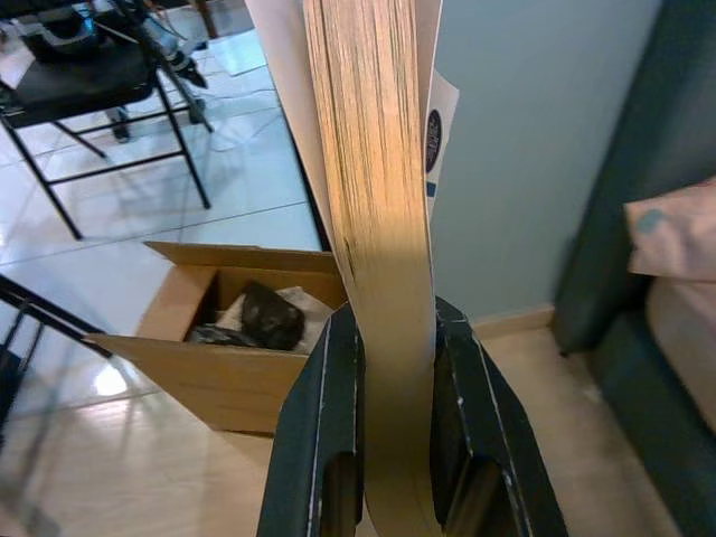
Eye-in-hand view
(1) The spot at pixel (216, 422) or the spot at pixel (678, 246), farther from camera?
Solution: spot at pixel (216, 422)
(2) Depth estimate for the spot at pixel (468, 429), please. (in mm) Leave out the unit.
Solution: 67
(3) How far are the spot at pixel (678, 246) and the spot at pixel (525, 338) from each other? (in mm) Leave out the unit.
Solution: 484
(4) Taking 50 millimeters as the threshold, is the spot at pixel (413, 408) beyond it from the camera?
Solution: yes
